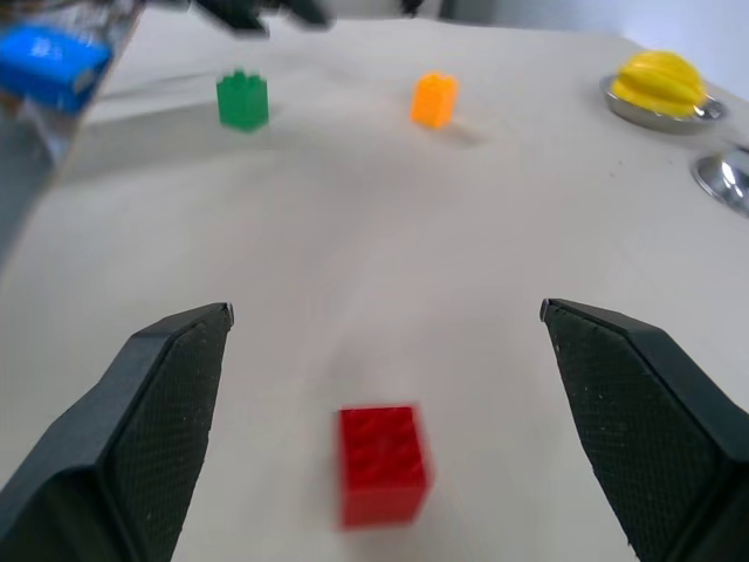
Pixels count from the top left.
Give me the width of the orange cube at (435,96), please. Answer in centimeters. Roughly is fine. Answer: I'd say 4 centimeters.
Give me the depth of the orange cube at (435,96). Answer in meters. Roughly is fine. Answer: About 0.44 meters.
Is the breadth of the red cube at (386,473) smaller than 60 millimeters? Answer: yes
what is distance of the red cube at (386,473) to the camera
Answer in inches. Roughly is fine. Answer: The camera is 6 inches from the red cube at (386,473).
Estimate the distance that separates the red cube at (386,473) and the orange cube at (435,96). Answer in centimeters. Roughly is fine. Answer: About 37 centimeters apart.
